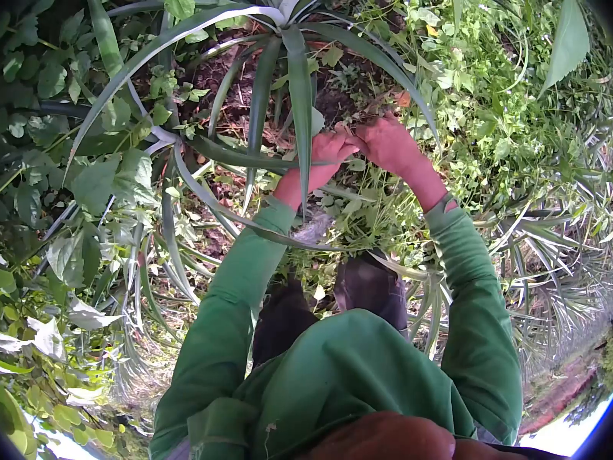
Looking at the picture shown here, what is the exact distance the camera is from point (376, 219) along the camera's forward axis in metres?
0.669

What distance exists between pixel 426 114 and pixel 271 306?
75.5cm

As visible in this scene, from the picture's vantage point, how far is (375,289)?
0.605m

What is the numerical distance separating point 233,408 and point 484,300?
0.326m

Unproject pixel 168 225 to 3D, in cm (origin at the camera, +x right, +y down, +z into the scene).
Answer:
(-37.5, -0.9, 56.3)

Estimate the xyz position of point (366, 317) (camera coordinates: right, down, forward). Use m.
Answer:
(0.071, 0.102, 0.257)

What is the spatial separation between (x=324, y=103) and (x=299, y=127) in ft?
1.400

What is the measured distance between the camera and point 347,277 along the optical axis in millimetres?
771

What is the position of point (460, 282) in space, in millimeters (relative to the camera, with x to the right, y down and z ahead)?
(252, 88, 317)

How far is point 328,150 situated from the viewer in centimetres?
38.2

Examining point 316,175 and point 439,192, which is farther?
point 316,175

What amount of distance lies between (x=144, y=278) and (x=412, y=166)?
0.911 metres

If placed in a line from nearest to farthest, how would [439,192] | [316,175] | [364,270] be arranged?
[439,192] < [316,175] < [364,270]

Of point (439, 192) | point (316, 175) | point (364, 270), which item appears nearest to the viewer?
point (439, 192)

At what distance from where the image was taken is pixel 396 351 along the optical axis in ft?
0.689

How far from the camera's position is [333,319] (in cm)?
26.5

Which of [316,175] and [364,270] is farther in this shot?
[364,270]

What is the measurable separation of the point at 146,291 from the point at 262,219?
0.676 metres

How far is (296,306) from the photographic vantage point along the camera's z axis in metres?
0.874

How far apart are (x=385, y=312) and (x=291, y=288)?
0.431 metres

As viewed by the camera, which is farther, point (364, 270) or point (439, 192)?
point (364, 270)

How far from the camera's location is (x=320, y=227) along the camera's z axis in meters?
0.825

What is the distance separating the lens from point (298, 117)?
0.296 meters
